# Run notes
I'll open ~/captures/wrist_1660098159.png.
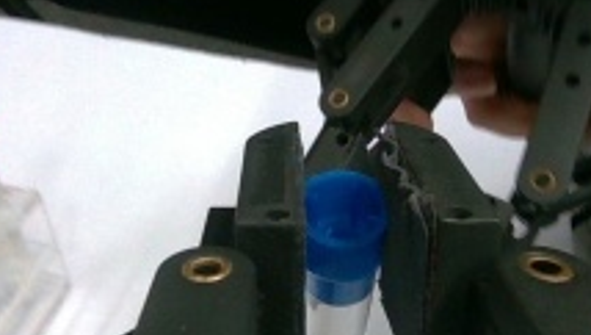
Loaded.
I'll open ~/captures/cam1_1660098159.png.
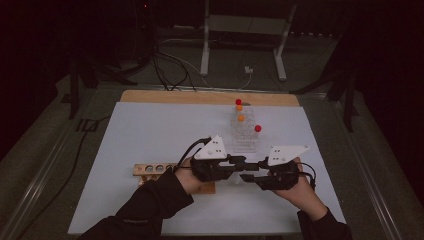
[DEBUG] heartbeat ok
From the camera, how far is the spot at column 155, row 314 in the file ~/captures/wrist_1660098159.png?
6.3 centimeters

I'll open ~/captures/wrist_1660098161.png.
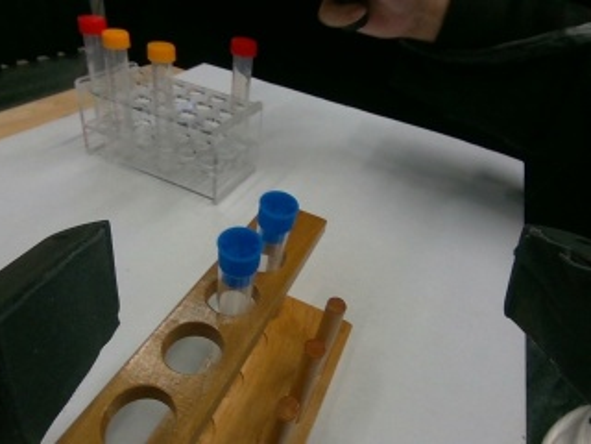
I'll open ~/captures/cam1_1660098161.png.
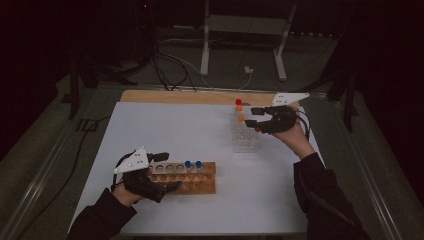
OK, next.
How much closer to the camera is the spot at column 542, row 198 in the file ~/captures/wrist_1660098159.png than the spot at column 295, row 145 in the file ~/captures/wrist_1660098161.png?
35.3 centimeters

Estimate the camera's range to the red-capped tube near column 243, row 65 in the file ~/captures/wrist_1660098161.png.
33.9 centimeters

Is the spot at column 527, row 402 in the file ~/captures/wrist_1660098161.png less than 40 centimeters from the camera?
yes

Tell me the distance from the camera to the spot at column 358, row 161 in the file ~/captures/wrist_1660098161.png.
46.8 centimeters

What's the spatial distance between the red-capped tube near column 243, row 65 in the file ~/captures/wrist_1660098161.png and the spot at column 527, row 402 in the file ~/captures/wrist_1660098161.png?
32.0 centimeters

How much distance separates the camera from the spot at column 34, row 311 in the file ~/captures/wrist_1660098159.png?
30.0 centimeters

